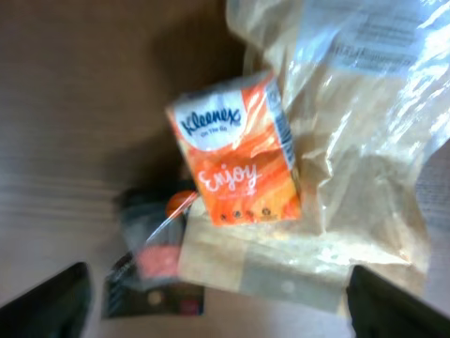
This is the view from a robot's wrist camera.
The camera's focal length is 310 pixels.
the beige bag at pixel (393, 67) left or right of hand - right
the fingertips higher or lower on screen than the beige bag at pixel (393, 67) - lower
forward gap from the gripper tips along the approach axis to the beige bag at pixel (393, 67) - 66 millimetres
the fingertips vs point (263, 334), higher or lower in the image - higher
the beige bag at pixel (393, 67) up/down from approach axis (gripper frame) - 57 millimetres up
